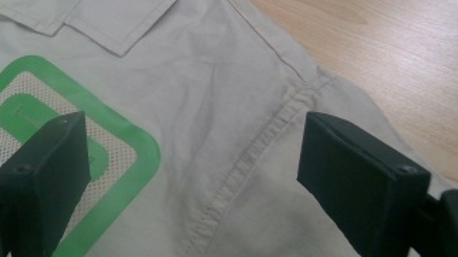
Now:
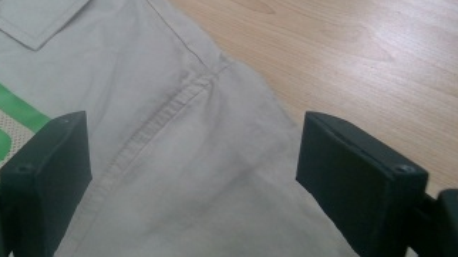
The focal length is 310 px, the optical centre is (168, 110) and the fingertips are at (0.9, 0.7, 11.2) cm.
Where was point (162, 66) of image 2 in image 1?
[264, 79]
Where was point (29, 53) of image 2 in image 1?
[114, 59]
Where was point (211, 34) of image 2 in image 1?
[302, 45]
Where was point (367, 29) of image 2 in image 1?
out of view
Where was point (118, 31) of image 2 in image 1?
[208, 40]
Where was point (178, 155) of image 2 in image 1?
[288, 177]
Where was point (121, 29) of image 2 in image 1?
[210, 37]
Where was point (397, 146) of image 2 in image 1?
out of view
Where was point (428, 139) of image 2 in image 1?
out of view
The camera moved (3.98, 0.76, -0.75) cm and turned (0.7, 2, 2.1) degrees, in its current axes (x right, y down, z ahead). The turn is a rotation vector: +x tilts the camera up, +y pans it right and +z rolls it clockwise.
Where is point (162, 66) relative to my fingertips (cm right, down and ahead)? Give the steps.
Match in image 1: (264, 79)
Lens distortion: small
Without the rotation = (264, 79) rotated by (-0.7, -2, -2.1) degrees = (251, 80)
Parallax in x = 251 - 162 = 89 px
Pixels from centre = 251 - 168 = 83 px
Depth = (focal length * move right - pixels from centre * move ahead) / parallax = (310 * 3.98 - 83 * (-0.75)) / 89 = (1233.8 - (-62.25)) / 89 = 1296.05 / 89 = 14.6 cm
Right of the camera = (x - centre x) * depth / focal length = (162 - 168) * 14.6 / 310 = -0.3 cm
Down from the camera = (y - centre y) * depth / focal length = (66 - 110) * 14.6 / 310 = -2.1 cm
From the fingertips = (right, down, depth) - fingertips = (-0.3, -2.1, 14.6) - (0.9, 0.7, 11.2) = (-1.2, -2.8, 3.4) cm
Is that point where the fingertips would close? no
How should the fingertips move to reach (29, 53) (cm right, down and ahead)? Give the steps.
Match in image 1: (114, 59)
Lens distortion: small
Without the rotation = (114, 59) rotated by (-0.7, -2, -2.1) degrees = (101, 65)
Parallax in x = 101 - 29 = 72 px
Pixels from centre = 101 - 168 = -67 px
Depth = (focal length * move right - pixels from centre * move ahead) / parallax = (310 * 3.98 - (-67) * (-0.75)) / 72 = (1233.8 - 50.25) / 72 = 1183.55 / 72 = 16.4 cm
Right of the camera = (x - centre x) * depth / focal length = (29 - 168) * 16.4 / 310 = -7.4 cm
Down from the camera = (y - centre y) * depth / focal length = (53 - 110) * 16.4 / 310 = -3.0 cm
From the fingertips = (right, down, depth) - fingertips = (-7.4, -3.0, 16.4) - (0.9, 0.7, 11.2) = (-8.3, -3.7, 5.2) cm
Is that point where the fingertips would close? no
